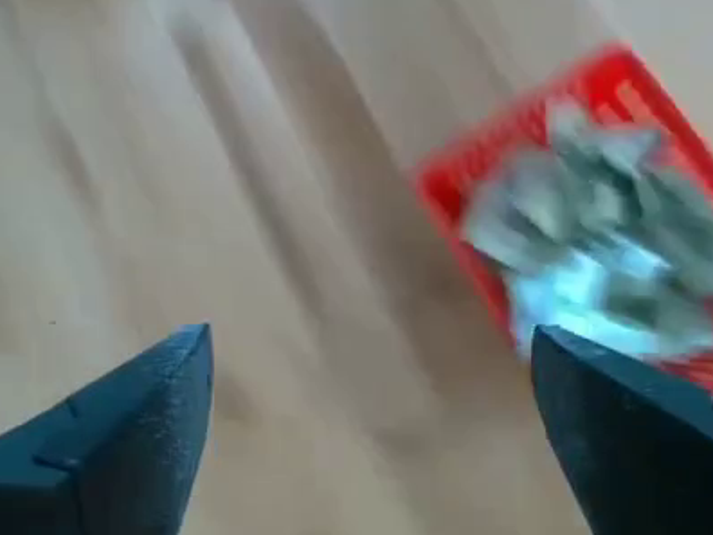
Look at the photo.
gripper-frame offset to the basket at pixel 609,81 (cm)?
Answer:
12.0 centimetres to the right, 3.3 centimetres up and 17.7 centimetres forward to get there.
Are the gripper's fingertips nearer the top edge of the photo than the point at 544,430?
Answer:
Yes.
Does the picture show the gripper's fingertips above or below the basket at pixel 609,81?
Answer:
In the picture, the gripper's fingertips are below the basket at pixel 609,81.
